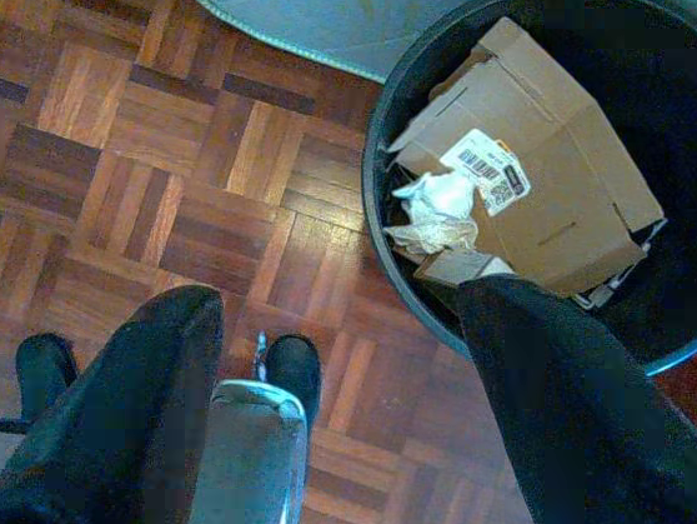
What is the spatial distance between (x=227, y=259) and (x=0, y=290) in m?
0.312

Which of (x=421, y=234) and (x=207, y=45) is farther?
(x=207, y=45)

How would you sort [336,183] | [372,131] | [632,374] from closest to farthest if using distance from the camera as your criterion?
[632,374] → [372,131] → [336,183]

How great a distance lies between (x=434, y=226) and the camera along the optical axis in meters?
0.480

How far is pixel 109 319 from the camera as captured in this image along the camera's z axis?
660mm

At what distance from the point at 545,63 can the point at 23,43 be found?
67.9 centimetres

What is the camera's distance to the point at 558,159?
44.5cm

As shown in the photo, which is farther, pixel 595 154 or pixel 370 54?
pixel 370 54

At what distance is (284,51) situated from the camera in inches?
25.87

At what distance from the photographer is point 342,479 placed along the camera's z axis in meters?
0.643

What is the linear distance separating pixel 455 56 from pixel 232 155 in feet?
1.156

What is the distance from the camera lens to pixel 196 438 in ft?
0.262

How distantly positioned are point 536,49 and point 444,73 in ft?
0.239

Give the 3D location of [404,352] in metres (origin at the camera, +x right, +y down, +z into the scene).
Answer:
(0.071, 0.114, 0.644)

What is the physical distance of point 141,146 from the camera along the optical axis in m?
0.669

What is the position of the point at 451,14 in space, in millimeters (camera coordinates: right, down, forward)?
(74, -178, 362)

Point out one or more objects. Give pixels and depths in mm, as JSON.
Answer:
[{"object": "bin", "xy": [695, 194], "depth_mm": 421}, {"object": "box", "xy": [545, 181], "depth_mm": 454}]

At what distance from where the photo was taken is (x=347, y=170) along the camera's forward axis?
65.6 centimetres
